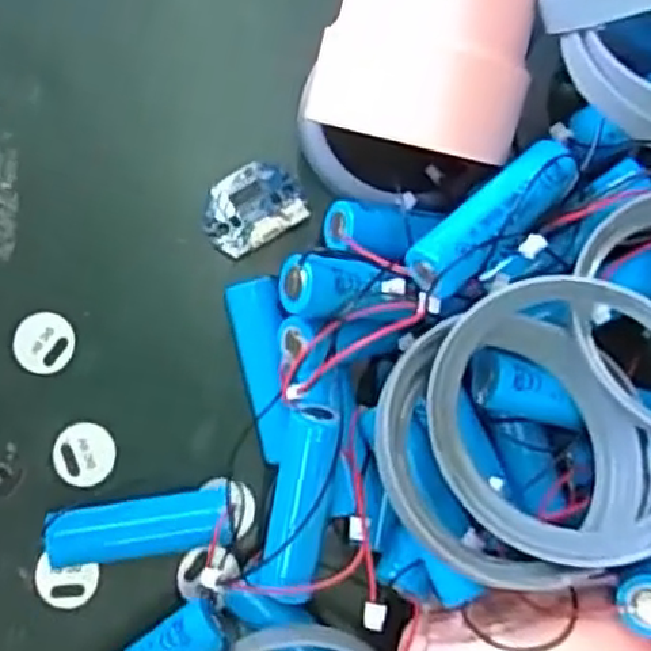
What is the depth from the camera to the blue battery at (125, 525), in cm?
24.3
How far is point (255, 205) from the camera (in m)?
0.26
